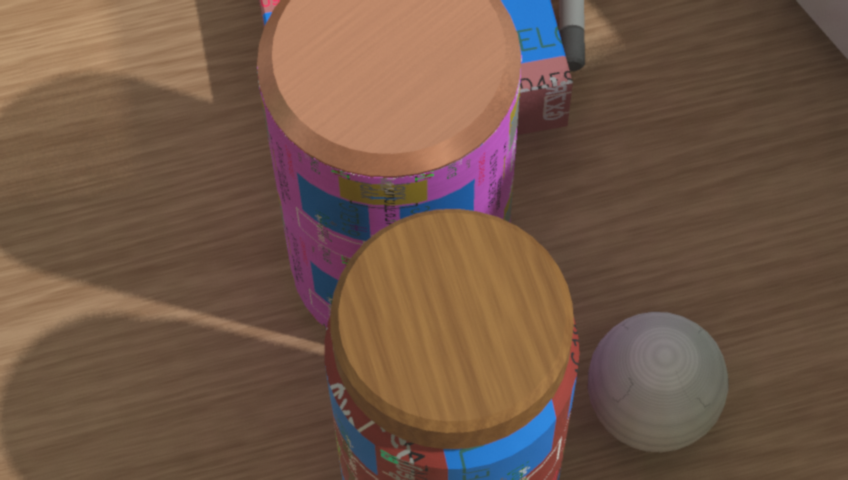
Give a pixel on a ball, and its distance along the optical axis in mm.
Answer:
[657,382], 519 mm

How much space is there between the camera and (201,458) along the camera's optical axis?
551 millimetres

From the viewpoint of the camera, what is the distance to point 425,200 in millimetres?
472

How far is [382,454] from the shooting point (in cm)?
44.2

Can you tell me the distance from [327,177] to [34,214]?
6.09 inches

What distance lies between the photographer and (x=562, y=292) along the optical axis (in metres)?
0.435

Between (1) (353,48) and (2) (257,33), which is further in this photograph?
(2) (257,33)

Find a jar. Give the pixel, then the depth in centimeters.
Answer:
(451, 353), 42.8 centimeters

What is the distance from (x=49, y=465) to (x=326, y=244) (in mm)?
115

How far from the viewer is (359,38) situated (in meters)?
0.470

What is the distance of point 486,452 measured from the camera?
1.433 ft

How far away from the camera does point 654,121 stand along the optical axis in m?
0.598

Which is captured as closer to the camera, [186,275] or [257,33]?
[186,275]

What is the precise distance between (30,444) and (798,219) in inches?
9.52

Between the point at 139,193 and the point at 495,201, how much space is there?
0.139 meters

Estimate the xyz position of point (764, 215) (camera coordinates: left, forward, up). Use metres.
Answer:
(-0.105, 0.583, 0.008)

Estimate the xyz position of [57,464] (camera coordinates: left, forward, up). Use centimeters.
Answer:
(10.7, 55.0, -6.5)

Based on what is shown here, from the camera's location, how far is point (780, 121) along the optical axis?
1.960 ft

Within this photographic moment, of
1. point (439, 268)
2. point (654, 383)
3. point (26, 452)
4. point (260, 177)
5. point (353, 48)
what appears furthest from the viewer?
point (260, 177)
